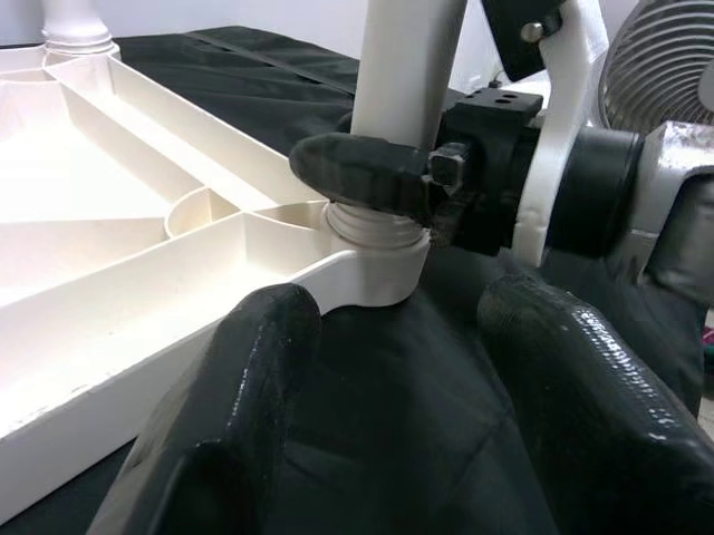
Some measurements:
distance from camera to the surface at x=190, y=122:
286 mm
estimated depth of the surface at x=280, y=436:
70 mm
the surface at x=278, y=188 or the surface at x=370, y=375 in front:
the surface at x=370, y=375
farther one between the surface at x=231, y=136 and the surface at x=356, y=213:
the surface at x=231, y=136
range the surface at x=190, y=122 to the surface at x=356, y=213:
170 mm
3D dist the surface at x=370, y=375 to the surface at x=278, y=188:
116 mm
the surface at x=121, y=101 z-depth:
342 mm
